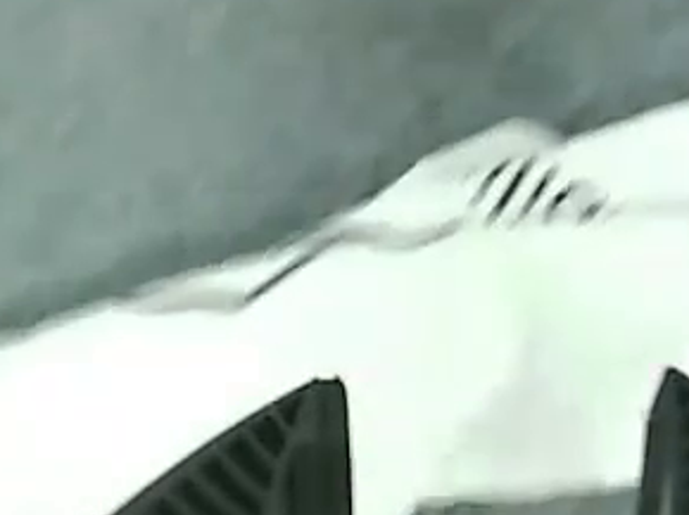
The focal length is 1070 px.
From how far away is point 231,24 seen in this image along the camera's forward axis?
31.8 centimetres

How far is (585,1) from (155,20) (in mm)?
127

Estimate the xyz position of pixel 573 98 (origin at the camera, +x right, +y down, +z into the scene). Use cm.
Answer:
(6.6, -4.6, 30.4)

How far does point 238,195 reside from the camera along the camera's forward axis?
0.310m

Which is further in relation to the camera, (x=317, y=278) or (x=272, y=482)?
(x=317, y=278)

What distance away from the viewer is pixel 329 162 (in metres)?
0.309

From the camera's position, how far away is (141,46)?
319 millimetres

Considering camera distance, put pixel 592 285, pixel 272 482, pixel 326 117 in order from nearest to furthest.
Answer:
1. pixel 272 482
2. pixel 592 285
3. pixel 326 117

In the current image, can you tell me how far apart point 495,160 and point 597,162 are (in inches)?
1.09

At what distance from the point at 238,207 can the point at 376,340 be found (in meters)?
0.058

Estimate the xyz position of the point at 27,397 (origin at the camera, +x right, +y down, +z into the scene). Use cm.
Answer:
(-8.8, 3.9, 30.7)

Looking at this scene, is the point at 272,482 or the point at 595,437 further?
the point at 595,437

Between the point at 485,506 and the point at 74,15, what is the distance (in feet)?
0.609

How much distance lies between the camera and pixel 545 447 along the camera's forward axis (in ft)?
0.928

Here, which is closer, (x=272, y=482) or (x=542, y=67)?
(x=272, y=482)

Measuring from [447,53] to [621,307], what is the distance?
0.090 m

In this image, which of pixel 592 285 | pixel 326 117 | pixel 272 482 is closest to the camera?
pixel 272 482

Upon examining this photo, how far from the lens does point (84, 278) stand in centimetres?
31.1

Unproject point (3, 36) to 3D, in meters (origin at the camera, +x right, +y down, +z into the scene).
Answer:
(-0.101, -0.066, 0.324)

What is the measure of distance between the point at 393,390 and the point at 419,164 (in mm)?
65

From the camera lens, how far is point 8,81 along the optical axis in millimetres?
322

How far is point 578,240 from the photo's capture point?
11.07 inches

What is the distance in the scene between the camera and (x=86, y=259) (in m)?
0.312
